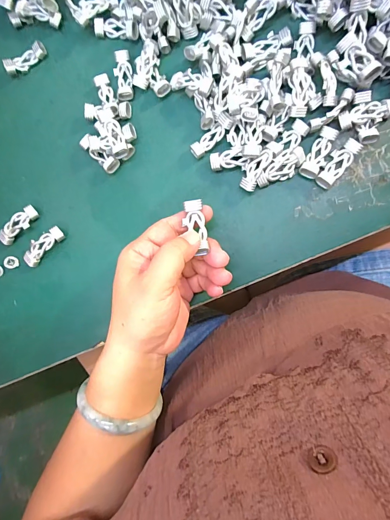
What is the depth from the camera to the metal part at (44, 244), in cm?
29.6
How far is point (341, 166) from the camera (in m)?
0.257
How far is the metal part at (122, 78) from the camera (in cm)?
29.2
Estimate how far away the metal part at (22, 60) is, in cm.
30.8
